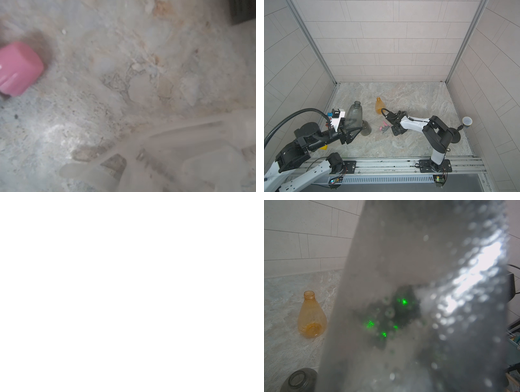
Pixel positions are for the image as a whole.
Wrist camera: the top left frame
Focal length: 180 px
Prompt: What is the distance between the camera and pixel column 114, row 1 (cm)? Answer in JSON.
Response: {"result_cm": 7.6}

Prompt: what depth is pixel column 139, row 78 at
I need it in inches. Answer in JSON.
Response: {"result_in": 3.2}

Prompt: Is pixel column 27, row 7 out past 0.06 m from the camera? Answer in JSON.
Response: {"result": true}

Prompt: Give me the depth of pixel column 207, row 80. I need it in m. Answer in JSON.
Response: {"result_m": 0.080}

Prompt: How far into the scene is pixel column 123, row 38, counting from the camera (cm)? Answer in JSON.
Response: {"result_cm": 7.9}

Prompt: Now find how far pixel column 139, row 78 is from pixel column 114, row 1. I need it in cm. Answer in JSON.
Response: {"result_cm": 3.0}

